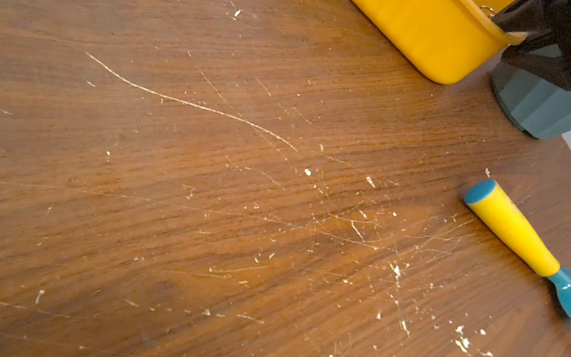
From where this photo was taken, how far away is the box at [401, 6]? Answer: 14.3 in
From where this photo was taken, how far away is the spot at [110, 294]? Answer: 5.3 in
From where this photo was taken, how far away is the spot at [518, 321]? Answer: 11.3 in
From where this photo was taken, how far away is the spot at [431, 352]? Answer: 8.7 in
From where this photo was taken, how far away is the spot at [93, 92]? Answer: 7.1 in
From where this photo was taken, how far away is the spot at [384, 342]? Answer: 8.1 in
